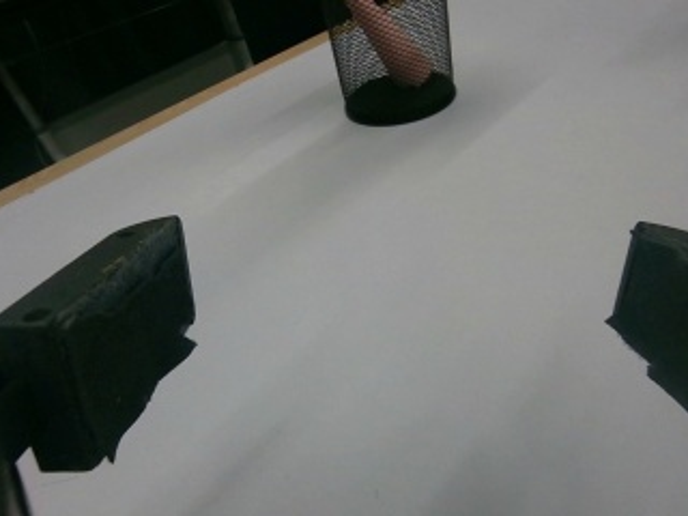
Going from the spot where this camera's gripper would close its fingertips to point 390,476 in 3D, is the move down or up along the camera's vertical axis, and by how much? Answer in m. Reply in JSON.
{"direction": "down", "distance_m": 0.070}

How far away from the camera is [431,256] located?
21.0 cm

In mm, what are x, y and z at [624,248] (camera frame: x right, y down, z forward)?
(117, -4, 188)

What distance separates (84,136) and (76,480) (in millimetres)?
1669

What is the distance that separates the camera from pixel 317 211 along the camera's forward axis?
26.1cm

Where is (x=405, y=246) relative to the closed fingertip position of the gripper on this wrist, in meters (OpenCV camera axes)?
(0.019, -0.001, 0.113)

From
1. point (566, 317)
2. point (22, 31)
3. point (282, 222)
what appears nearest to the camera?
point (566, 317)

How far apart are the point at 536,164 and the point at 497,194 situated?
34mm

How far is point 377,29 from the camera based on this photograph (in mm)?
284

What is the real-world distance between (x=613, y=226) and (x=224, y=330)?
0.578ft

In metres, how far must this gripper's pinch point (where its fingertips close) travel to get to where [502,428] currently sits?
0.078

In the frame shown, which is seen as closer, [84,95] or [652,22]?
[652,22]

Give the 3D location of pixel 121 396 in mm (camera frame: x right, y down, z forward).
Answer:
(-35, 22, 75)

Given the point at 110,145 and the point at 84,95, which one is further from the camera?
the point at 84,95

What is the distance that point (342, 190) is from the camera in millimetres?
272

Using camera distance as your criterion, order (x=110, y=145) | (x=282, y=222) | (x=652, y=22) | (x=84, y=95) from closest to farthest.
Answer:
1. (x=282, y=222)
2. (x=652, y=22)
3. (x=110, y=145)
4. (x=84, y=95)

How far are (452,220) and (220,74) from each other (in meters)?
1.816

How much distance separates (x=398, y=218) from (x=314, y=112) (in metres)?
0.170

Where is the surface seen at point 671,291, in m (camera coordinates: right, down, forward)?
(0.055, 0.006, 0.075)

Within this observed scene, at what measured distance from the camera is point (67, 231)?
30.9 centimetres

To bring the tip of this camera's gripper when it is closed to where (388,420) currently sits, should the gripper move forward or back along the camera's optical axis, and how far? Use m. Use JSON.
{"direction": "forward", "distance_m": 0.046}

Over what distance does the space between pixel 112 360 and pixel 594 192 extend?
22.0 cm

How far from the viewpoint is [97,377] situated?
0.070 m

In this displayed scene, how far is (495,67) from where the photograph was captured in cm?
36.3

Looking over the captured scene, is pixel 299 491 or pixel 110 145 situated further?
pixel 110 145

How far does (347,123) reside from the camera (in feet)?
1.120

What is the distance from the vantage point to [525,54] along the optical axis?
370mm
